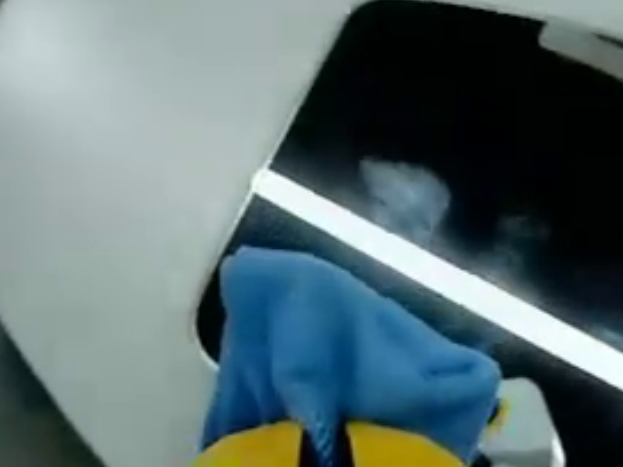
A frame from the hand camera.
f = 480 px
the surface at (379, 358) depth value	117mm
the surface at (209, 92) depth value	207mm
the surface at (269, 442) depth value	95mm
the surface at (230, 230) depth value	176mm
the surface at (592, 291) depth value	122mm
